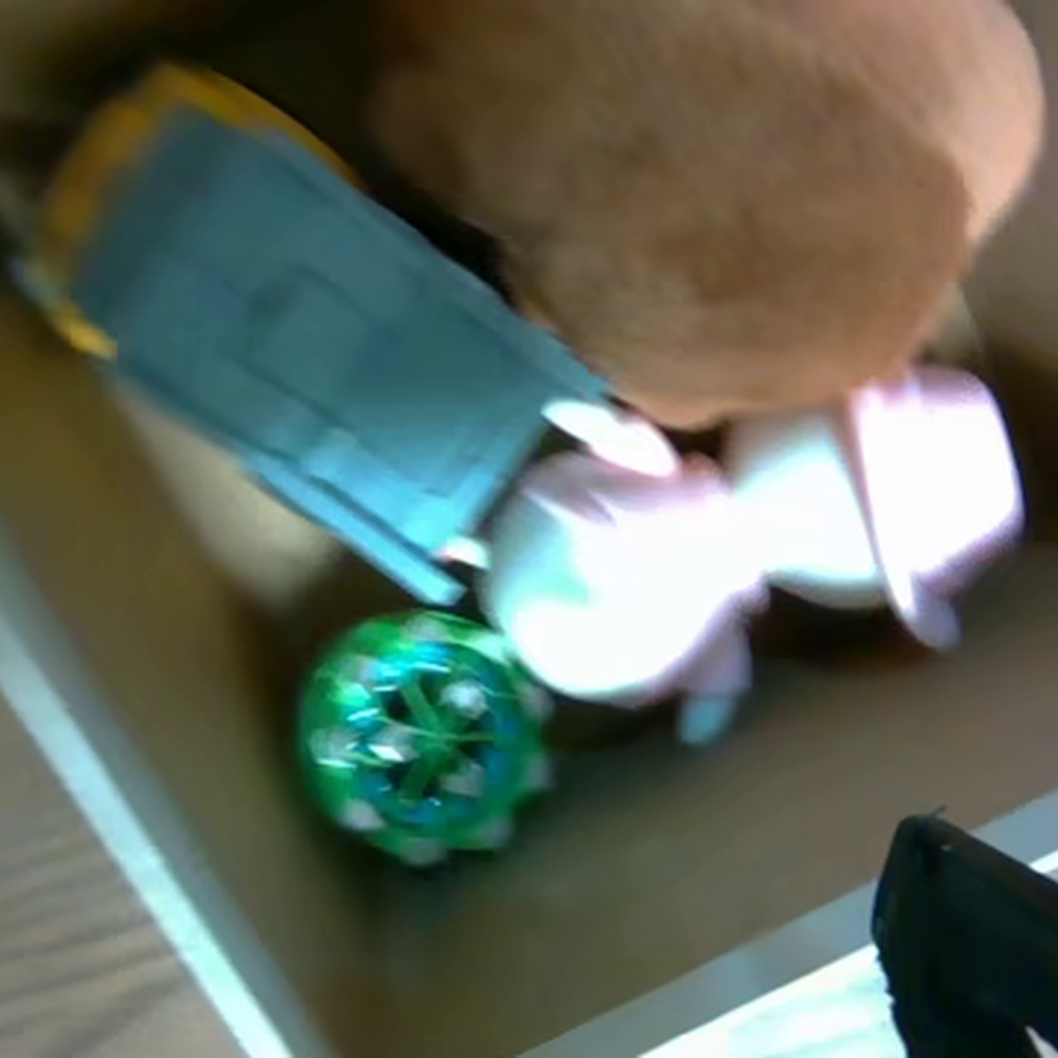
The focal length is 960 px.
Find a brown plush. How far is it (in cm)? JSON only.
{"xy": [736, 166], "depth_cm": 12.8}
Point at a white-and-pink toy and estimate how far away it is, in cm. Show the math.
Pixel: (853, 512)
Edges: (480, 595), (1019, 528)
Size in the image = sqrt((1019 - 480)**2 + (595 - 528)**2) = 543 px
Actual size ~ 9.7 cm
Distance from the camera = focal length * actual size / size in the image = 960 * 9.7 / 543 = 17.1 cm
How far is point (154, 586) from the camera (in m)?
0.177
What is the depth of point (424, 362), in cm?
15.0
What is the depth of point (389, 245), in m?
0.143
